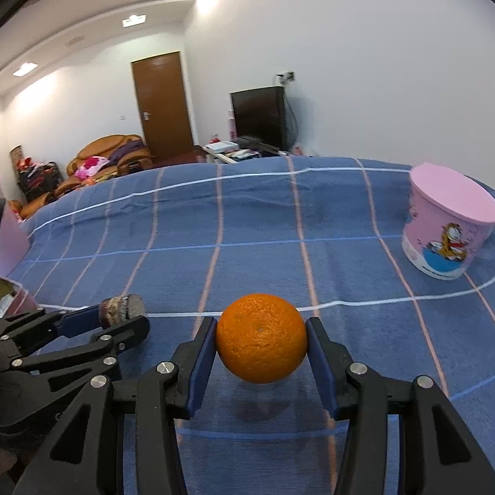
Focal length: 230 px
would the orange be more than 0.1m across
no
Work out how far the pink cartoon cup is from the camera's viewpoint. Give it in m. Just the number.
0.136
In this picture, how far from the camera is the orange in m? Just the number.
0.098
